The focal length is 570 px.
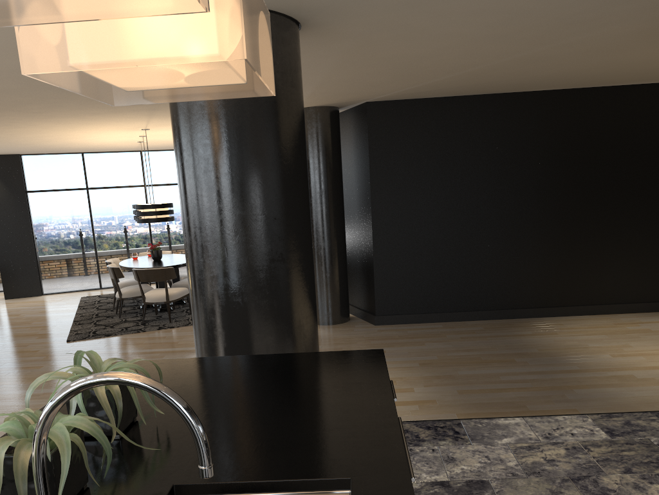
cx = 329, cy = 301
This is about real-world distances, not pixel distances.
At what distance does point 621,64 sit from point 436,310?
3.30 metres

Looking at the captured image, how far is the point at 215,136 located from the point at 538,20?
2.29 meters

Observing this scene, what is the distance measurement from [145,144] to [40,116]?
386 centimetres

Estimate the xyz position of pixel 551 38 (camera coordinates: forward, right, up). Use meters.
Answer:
(4.21, 1.64, 1.95)

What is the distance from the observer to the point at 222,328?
3346mm

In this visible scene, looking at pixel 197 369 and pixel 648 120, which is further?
pixel 648 120

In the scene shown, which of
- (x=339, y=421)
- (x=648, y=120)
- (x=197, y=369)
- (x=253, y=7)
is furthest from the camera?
(x=648, y=120)

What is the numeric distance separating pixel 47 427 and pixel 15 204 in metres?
11.7

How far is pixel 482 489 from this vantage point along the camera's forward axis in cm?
284

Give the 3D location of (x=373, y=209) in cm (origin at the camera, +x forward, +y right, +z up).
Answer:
(700, 54, 114)

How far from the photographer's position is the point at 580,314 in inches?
281

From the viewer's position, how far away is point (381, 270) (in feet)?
23.4

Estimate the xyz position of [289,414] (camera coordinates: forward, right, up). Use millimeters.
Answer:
(1730, -123, -341)

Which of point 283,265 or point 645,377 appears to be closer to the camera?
point 283,265

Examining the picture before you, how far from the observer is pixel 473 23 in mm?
3698

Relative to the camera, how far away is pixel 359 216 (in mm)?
7372

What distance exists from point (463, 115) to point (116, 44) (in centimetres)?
602

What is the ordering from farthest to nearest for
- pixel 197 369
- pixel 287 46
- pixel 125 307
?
pixel 125 307, pixel 287 46, pixel 197 369

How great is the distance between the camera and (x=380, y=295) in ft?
23.7

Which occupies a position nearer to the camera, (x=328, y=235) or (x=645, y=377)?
(x=645, y=377)

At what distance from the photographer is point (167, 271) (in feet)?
26.0

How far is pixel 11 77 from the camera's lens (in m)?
4.46

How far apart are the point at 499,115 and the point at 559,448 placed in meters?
4.70
